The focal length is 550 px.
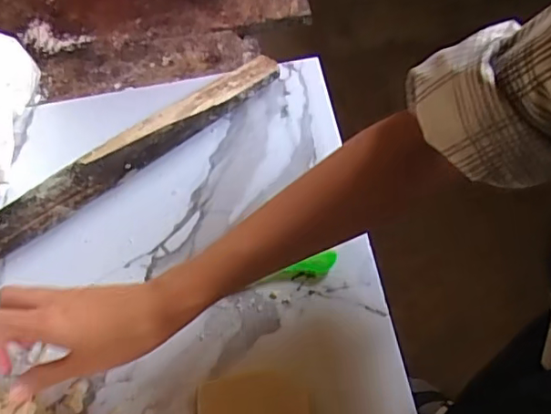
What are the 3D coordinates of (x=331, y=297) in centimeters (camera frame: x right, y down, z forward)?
(4.6, 7.4, 44.8)

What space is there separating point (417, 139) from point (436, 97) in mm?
36

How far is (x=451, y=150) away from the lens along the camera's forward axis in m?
0.325

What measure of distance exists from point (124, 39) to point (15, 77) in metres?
0.126

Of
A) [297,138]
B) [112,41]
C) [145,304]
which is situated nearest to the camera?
[145,304]

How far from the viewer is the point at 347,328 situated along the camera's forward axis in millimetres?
436

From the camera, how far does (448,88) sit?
0.320 m

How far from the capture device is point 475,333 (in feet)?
4.479

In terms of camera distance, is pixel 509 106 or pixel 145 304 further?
pixel 145 304

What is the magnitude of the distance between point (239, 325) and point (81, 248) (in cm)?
15.7

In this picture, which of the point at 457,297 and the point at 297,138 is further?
the point at 457,297

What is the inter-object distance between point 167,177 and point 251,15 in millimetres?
228

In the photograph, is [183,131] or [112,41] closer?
[183,131]

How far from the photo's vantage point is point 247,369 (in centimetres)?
42.2

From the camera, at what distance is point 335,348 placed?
0.430m

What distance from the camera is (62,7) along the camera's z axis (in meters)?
0.630

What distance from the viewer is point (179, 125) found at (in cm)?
49.4

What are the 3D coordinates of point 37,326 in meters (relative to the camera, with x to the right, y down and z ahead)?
(-0.153, 0.077, 0.354)

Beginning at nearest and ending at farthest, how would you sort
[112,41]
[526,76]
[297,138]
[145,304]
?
[526,76] < [145,304] < [297,138] < [112,41]

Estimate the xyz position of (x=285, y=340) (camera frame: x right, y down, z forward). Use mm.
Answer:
(8, 106, 434)

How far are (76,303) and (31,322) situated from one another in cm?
3.0

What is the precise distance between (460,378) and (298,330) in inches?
41.63

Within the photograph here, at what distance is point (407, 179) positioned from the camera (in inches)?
14.22
